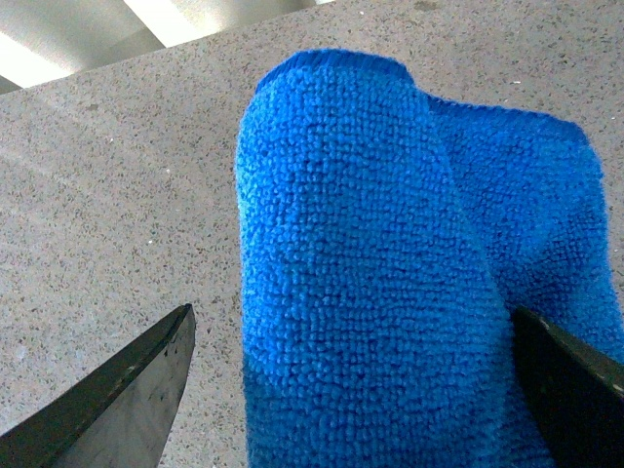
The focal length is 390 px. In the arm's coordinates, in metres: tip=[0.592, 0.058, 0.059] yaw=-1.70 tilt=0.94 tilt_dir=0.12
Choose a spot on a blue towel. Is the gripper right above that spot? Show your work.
Blue towel: at (408, 214)
Going straight down, the gripper lands at: (345, 321)
Gap right in the image ≈ 0.019 m
Gap up in the image ≈ 0.021 m
Image right, in the arm's axes = (cos(yaw), sin(yaw)) = (cos(-1.70), sin(-1.70)) = (-0.129, -0.992)
Image up, in the arm's axes = (-sin(yaw), cos(yaw)) = (0.992, -0.129)
Move = gap right × image right + gap up × image up = 0.019 × (-0.129, -0.992) + 0.021 × (0.992, -0.129) = (0.018, -0.022) m
Goal = tip + move = (0.592, 0.058) + (0.018, -0.022) = (0.610, 0.036) m
Length of the move = √(0.018² + (-0.022)²) = 0.028 m
Lined up (within 0.02 m)? 0.028 ≥ 0.02, so no
